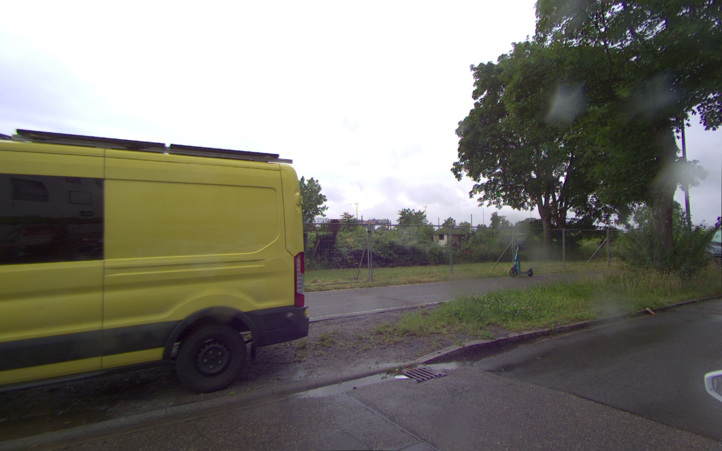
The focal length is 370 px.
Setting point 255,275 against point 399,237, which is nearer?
point 255,275

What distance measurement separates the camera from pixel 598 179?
1222cm

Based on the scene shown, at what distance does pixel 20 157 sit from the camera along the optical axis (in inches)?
124

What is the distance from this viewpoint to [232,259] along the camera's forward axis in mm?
3984

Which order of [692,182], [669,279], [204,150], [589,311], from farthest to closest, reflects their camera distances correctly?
[692,182] → [669,279] → [589,311] → [204,150]

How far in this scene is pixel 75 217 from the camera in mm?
3293

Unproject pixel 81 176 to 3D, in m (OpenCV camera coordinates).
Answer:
(-2.53, -0.44, 3.31)

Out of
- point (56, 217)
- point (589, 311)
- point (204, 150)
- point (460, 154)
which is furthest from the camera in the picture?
point (460, 154)

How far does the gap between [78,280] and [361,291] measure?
6557 mm

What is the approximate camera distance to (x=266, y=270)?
4210 mm

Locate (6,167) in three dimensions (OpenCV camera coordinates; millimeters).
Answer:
(-3003, -489, 3116)

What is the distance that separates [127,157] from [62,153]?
0.49 m

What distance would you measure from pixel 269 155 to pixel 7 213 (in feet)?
7.82

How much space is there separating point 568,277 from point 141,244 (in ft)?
34.7

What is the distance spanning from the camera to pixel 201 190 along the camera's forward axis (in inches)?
151

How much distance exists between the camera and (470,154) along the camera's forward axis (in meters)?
29.6

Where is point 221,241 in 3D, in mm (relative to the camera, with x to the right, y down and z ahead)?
(-1508, 133, 3923)

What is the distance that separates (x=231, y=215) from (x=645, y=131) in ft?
39.8

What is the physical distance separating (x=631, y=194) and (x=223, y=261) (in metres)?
12.6

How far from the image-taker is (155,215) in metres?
3.62

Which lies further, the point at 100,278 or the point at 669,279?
the point at 669,279

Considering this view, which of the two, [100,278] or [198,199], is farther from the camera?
[198,199]

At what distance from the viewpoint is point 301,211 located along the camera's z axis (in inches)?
169
